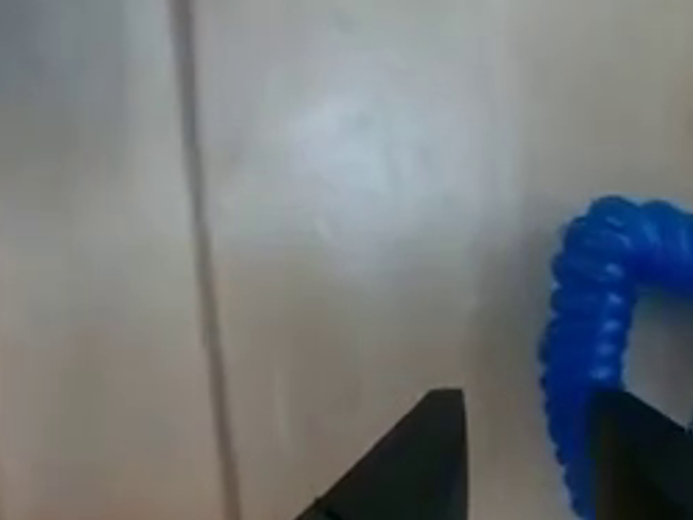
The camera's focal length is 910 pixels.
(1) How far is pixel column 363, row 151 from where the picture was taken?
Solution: 12.0 cm
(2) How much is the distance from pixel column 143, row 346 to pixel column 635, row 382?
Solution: 6.7 cm
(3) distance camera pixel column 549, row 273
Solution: 11.7 cm
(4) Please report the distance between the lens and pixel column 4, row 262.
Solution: 13.2 cm
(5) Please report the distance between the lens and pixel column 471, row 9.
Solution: 11.5 cm
